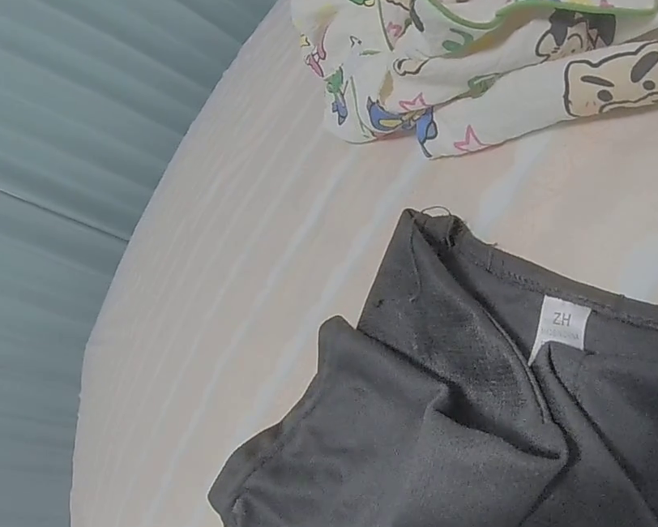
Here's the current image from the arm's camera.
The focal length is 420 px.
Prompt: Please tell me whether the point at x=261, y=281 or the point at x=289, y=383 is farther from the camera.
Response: The point at x=261, y=281

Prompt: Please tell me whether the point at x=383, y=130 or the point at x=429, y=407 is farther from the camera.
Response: The point at x=383, y=130

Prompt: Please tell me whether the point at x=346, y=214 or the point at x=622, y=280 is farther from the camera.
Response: The point at x=346, y=214

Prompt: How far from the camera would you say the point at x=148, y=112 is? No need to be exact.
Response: 1422 mm

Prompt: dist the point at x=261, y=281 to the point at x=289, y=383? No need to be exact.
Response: 109 mm

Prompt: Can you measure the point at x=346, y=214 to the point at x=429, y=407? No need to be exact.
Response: 162 mm

